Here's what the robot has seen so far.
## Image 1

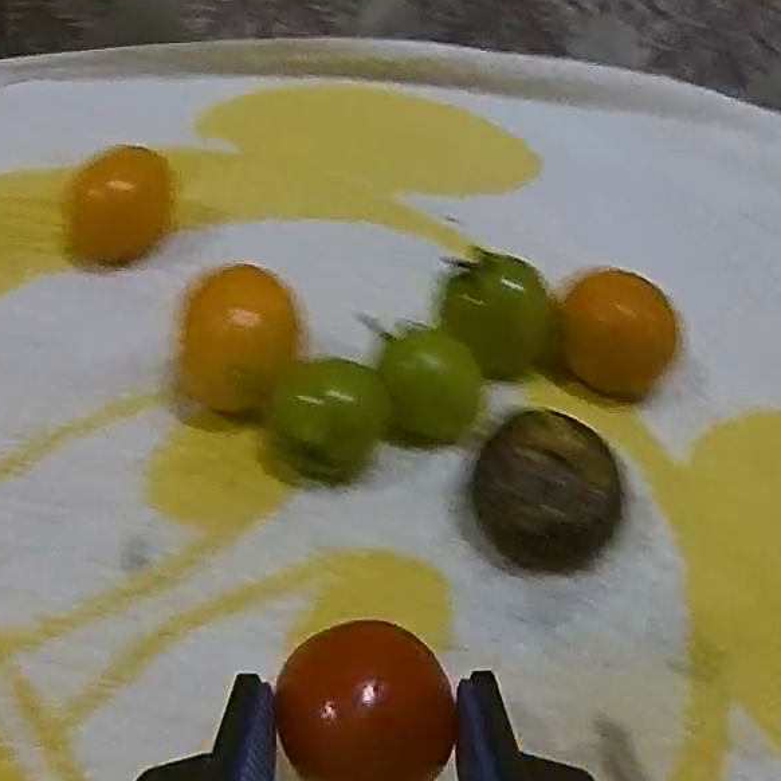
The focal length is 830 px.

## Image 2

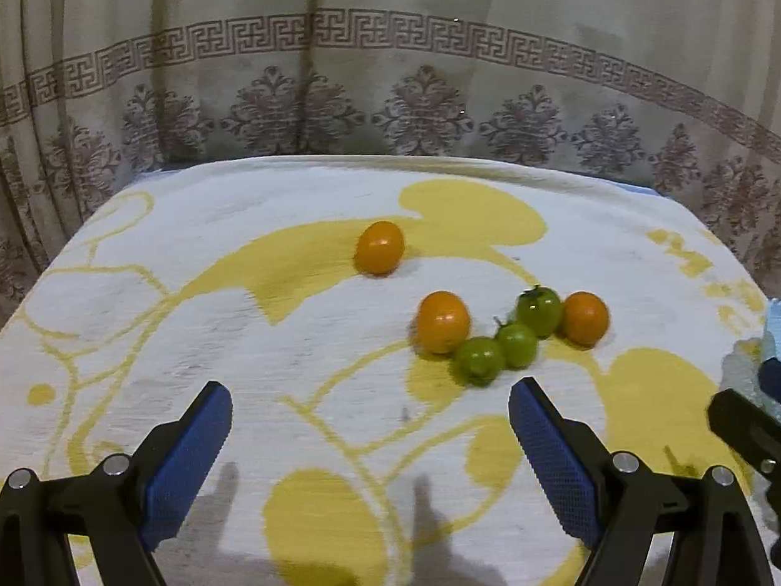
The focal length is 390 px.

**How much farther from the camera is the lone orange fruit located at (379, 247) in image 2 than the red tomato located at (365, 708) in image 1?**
0.166 m.

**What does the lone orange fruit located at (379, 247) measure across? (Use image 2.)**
0.036 m.

